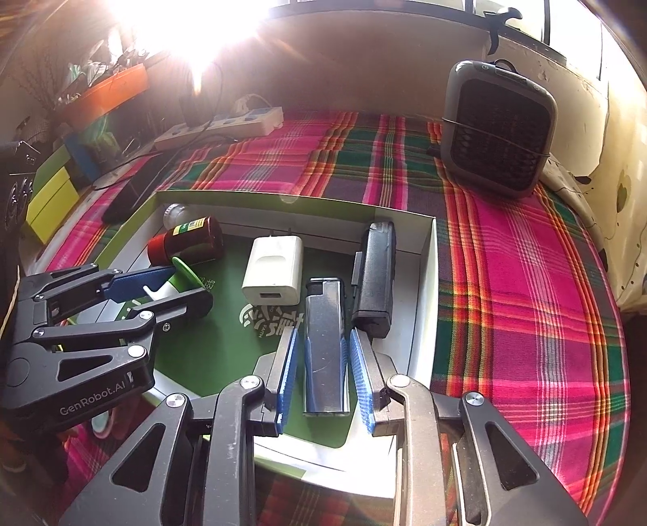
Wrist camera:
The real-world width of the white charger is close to 1.3 inches.
